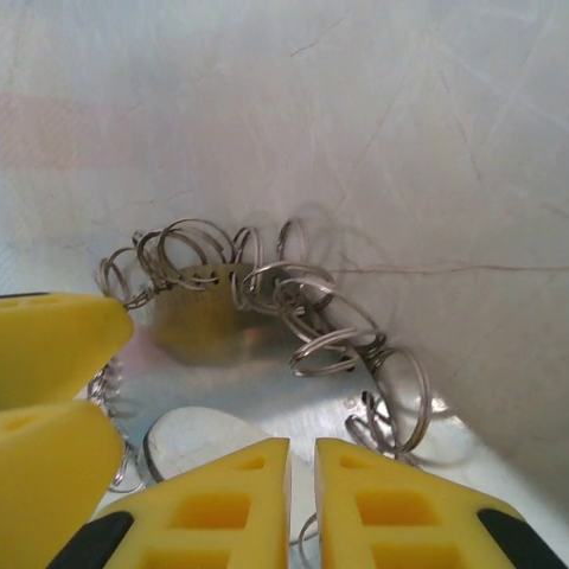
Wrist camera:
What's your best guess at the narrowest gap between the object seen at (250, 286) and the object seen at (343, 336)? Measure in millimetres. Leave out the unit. 11
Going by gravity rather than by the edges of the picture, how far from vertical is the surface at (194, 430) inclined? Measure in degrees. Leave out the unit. 90
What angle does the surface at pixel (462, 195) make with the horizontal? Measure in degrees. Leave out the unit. 0
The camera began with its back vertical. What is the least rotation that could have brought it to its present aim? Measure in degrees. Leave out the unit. 42
